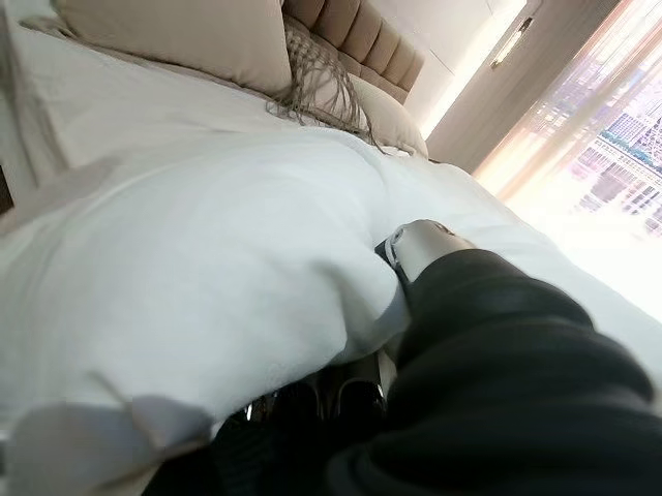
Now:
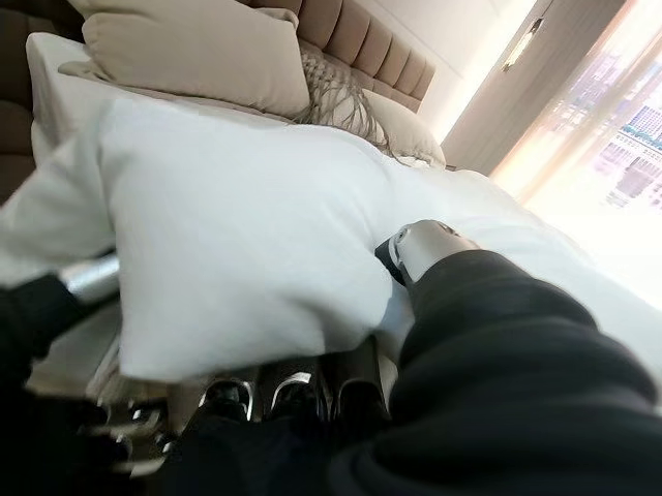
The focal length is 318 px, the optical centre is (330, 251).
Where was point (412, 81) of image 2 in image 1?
[400, 70]
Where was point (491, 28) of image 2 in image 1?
[482, 23]
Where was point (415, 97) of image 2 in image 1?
[402, 88]
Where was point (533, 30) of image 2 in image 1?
[522, 29]
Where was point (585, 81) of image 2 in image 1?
[570, 84]
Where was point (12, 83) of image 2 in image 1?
out of view
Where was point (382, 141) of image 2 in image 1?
[364, 127]
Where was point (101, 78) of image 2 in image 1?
[66, 34]
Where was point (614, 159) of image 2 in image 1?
[591, 164]
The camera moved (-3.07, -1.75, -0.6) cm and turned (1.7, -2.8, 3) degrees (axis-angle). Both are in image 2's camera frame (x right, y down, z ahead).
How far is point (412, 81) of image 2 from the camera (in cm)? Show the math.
In image 1: (400, 70)
Lens distortion: small
Without the rotation = (400, 70) rotated by (-1.7, 2.8, -3) degrees = (406, 77)
Disparity in x = 406 - 412 = -6 px, too small to triangulate
Depth by eye ≈ 181.4 cm
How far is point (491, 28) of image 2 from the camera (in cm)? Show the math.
In image 1: (482, 23)
Lens distortion: small
Without the rotation = (482, 23) rotated by (-1.7, 2.8, -3) degrees = (486, 24)
Disparity in x = 486 - 491 = -5 px, too small to triangulate
Depth by eye ≈ 198.0 cm
